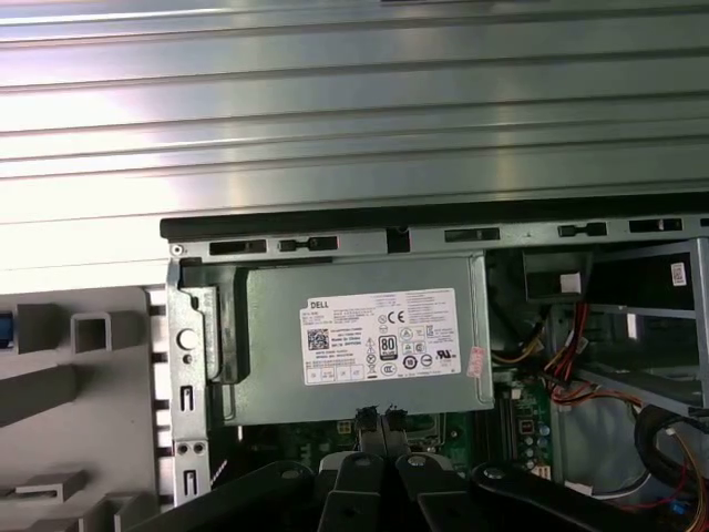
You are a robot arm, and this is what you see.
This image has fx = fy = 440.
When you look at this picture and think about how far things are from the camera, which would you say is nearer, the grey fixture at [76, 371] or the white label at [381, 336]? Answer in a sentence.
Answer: Between the grey fixture at [76, 371] and the white label at [381, 336], the one closer to the camera is the white label.
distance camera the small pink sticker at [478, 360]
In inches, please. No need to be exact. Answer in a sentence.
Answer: In this image, the depth of the small pink sticker at [478, 360] is roughly 8 inches.
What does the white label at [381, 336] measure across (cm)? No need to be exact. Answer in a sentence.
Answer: The span of the white label at [381, 336] from edge to edge is 4 centimetres.
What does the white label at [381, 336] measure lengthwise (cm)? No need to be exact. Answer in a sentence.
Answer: The longest visible dimension of the white label at [381, 336] is 8 centimetres.
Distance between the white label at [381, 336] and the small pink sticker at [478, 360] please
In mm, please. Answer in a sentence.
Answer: A straight line from the white label at [381, 336] to the small pink sticker at [478, 360] would be 49 millimetres long.
